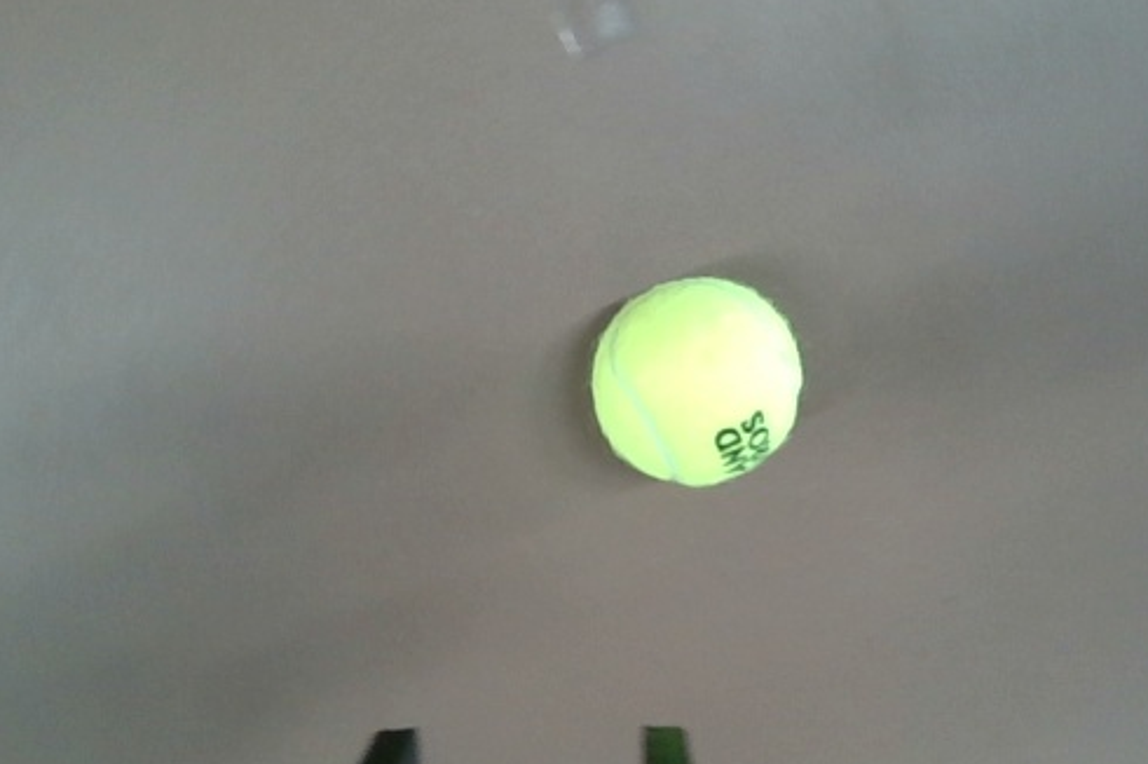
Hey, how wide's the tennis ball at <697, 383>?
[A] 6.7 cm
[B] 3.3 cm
[A] 6.7 cm
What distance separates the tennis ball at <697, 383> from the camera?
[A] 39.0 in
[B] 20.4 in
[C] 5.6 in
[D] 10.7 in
[D] 10.7 in
